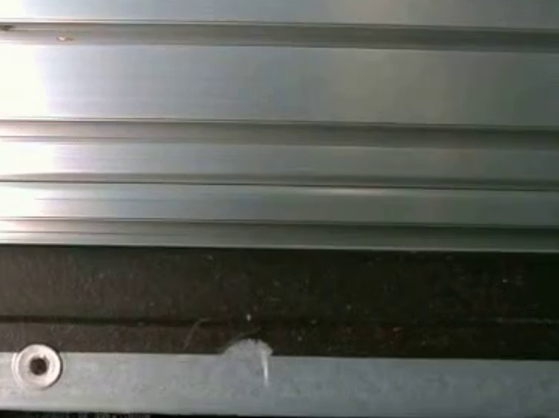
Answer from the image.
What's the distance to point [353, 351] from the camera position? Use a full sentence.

Point [353, 351] sits 0.065 m from the camera.

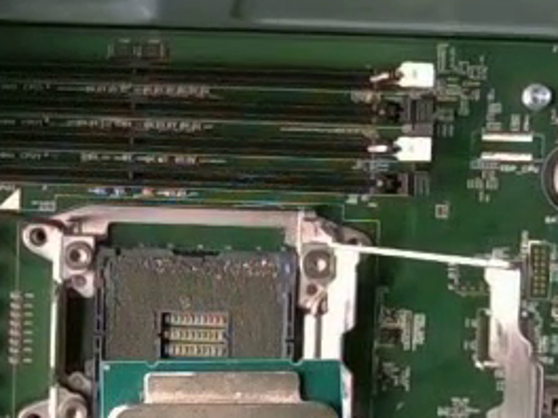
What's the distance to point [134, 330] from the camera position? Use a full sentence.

Point [134, 330] sits 0.246 m from the camera.

